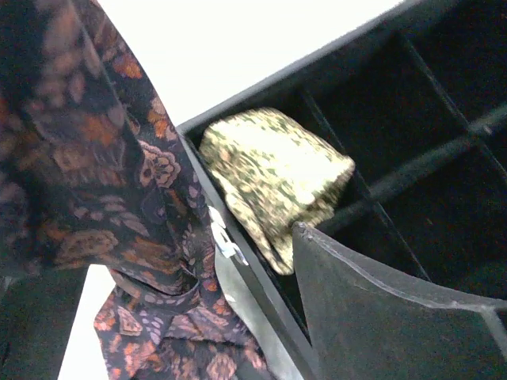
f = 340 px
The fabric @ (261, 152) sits 5.9 cm from the gripper's fingertips.
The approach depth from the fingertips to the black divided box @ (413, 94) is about 11.0 cm.
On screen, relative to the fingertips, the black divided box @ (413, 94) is higher.
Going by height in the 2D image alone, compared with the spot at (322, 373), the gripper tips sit higher.
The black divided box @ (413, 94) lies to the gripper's right.
